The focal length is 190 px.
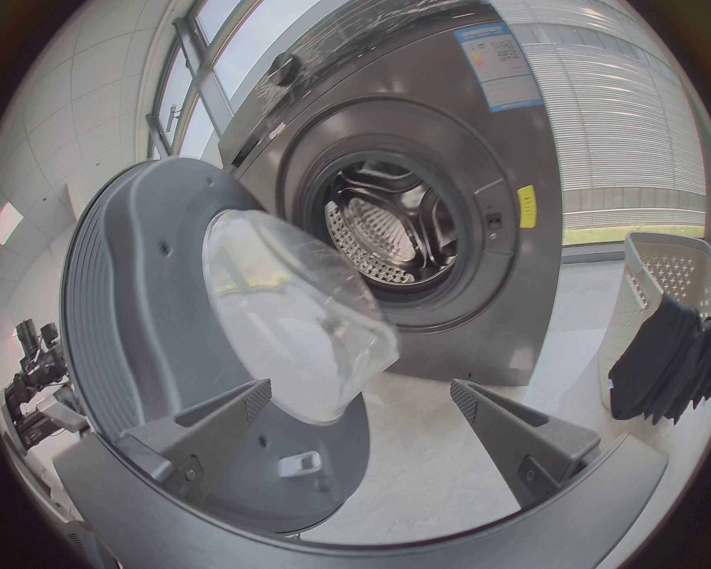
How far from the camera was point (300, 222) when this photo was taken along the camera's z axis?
0.38m

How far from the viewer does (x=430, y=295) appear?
35.0 cm

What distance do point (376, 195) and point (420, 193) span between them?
13.6 cm

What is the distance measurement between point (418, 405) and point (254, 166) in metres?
0.72

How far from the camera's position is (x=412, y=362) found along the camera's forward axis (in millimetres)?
503

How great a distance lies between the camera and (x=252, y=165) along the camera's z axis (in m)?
0.33

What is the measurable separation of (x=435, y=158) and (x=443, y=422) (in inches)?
22.66

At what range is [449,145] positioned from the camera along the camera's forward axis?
187 millimetres

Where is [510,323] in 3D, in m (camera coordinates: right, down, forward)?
(0.278, 0.071, 0.287)

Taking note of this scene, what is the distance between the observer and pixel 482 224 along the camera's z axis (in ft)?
0.75

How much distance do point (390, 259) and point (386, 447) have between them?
0.58 meters

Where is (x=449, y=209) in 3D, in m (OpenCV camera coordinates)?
(0.128, -0.104, 0.239)

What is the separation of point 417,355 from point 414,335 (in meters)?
0.08

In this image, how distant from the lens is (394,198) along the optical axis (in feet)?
1.77

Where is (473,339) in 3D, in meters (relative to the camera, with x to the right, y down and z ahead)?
(0.242, 0.112, 0.350)

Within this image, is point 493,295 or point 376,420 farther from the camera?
point 376,420

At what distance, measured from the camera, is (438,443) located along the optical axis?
37.1 cm

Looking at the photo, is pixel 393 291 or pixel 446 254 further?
pixel 446 254

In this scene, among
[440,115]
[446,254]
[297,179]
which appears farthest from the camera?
[446,254]

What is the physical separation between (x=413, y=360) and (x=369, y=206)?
19.34 inches

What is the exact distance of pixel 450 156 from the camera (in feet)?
0.64

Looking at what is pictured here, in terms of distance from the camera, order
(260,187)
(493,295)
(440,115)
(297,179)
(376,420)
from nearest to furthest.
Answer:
(440,115), (493,295), (297,179), (260,187), (376,420)

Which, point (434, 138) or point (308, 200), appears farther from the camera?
point (308, 200)
